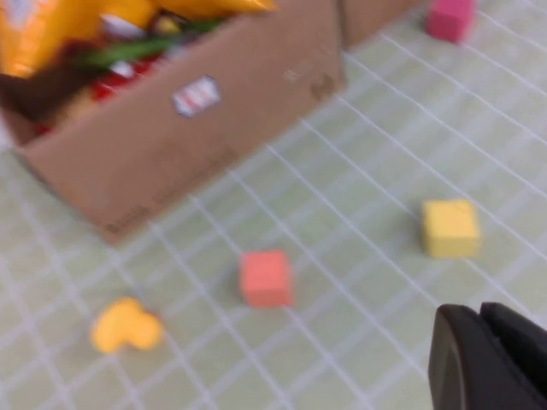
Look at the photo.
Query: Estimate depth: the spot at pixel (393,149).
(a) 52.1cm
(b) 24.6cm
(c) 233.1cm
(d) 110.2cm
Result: (a)
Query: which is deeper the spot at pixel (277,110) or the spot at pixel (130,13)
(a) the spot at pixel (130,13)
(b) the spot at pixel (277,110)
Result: (b)
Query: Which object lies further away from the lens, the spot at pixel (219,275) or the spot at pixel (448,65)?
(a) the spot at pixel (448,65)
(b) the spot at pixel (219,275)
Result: (a)
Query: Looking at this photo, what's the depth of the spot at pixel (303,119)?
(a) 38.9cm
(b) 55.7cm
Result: (b)
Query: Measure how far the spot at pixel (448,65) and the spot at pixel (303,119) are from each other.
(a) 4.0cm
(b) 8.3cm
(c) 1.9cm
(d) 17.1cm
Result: (d)
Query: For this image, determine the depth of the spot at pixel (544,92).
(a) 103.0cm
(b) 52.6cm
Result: (b)
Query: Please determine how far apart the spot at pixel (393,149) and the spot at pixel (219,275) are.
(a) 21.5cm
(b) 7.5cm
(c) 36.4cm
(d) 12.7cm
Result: (a)
